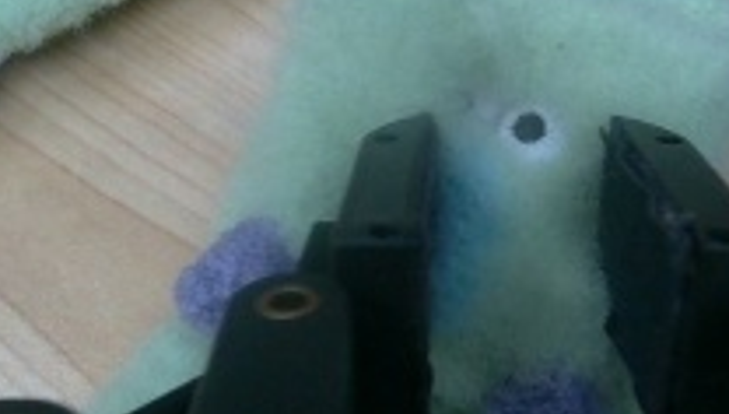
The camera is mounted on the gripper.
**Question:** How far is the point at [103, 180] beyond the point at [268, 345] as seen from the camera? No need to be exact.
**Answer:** Roughly 64mm.

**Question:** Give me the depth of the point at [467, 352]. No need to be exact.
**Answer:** Roughly 88mm.

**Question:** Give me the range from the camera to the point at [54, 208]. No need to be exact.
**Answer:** Roughly 126mm.

